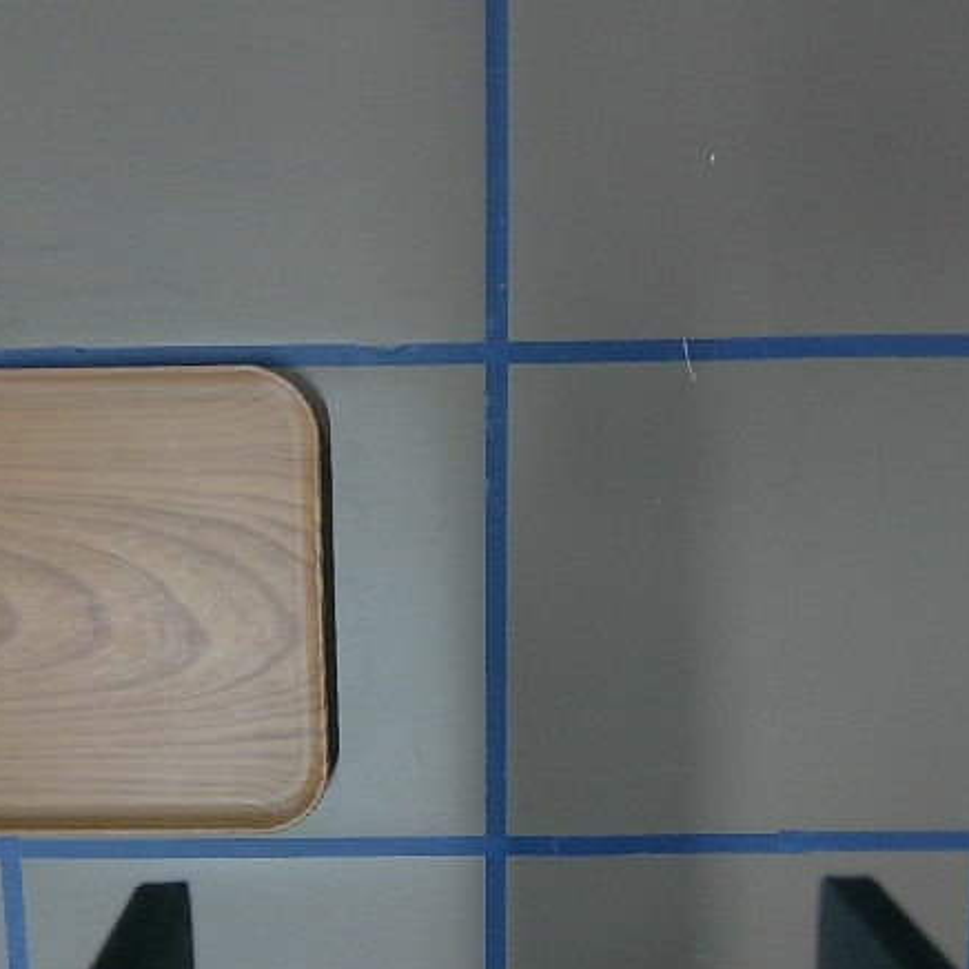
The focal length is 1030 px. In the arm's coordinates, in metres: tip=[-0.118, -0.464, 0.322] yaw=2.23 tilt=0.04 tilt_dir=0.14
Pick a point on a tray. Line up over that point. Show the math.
Tray: at (16, 599)
Where the gripper would land: (460, 556)
Offset right in the picture ≈ -0.213 m
Offset up in the picture ≈ -0.018 m
Picture right, in the arm's axes = (cos(yaw), sin(yaw)) = (cos(2.23), sin(2.23)) = (-0.612, 0.790)
Picture up, in the arm's axes = (-sin(yaw), cos(yaw)) = (-0.790, -0.612)
Move = offset right × picture right + offset up × picture up = -0.213 × (-0.612, 0.790) + (-0.018) × (-0.790, -0.612) = (0.145, -0.157) m
New position = tip + move = (-0.118, -0.464) + (0.145, -0.157) = (0.027, -0.621) m
Length of the move = √(0.145² + (-0.157)²) = 0.214 m
Lined up already (within 0.02 m)? 0.214 ≥ 0.02, so no
